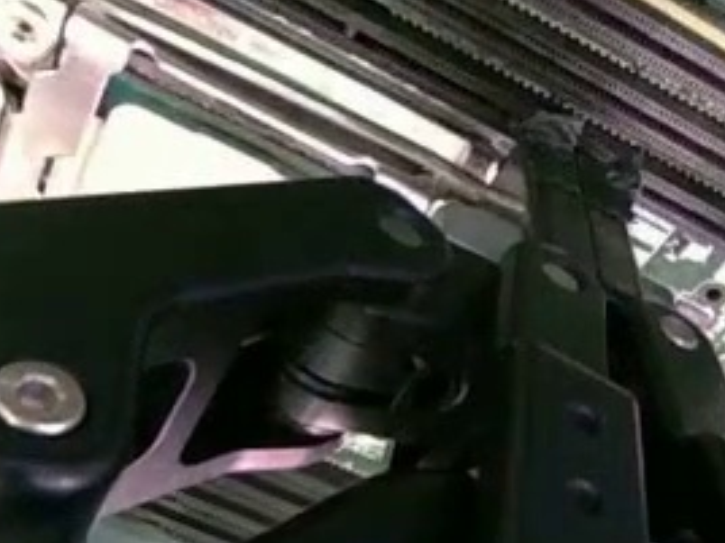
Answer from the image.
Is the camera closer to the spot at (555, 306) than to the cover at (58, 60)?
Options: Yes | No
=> Yes
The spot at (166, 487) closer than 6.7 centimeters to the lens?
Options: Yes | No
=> No
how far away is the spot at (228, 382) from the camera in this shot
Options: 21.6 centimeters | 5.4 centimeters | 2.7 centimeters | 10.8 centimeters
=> 10.8 centimeters
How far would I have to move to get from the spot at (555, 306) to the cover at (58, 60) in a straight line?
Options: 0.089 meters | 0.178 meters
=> 0.089 meters
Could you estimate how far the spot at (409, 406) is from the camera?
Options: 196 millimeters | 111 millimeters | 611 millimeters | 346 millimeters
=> 111 millimeters
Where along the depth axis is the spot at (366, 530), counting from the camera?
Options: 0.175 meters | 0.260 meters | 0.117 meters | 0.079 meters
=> 0.079 meters
